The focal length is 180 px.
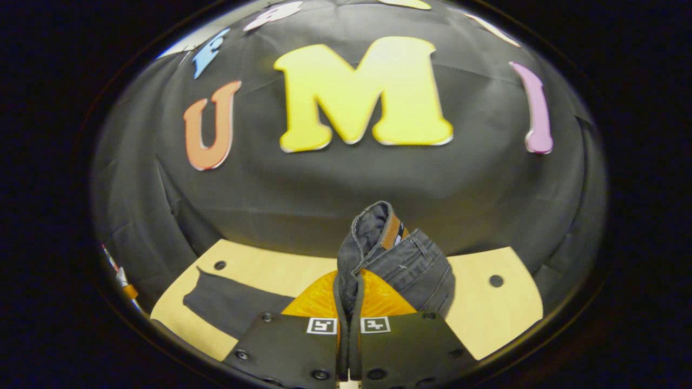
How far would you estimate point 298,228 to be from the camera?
0.405m

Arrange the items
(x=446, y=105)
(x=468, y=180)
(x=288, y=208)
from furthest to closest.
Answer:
(x=288, y=208) > (x=468, y=180) > (x=446, y=105)

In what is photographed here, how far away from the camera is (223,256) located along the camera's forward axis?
0.375 metres

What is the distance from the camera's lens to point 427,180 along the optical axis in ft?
1.035

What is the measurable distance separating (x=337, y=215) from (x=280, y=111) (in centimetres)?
28.5

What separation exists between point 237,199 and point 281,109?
279mm

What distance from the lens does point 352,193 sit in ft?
1.155

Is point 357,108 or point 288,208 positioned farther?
point 288,208

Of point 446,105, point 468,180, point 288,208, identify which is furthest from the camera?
point 288,208

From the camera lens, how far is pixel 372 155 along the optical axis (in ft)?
1.028

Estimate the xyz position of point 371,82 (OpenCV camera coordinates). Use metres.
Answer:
(0.049, -0.245, 0.245)

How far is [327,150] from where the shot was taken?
0.322 metres

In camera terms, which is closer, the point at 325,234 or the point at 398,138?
the point at 398,138

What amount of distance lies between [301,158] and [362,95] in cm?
18.6

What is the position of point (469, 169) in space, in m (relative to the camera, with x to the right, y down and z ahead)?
(0.265, -0.073, 0.292)

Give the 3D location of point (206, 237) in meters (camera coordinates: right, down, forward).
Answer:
(-0.503, 0.157, 0.467)

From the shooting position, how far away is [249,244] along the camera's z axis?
0.450 m

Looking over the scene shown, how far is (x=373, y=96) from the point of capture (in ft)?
0.847

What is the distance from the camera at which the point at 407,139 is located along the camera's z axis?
0.941 ft

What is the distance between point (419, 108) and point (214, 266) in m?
0.630

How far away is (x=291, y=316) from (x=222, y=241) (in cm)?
54.7

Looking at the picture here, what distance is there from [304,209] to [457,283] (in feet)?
1.296

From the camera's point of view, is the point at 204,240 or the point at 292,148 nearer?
the point at 292,148
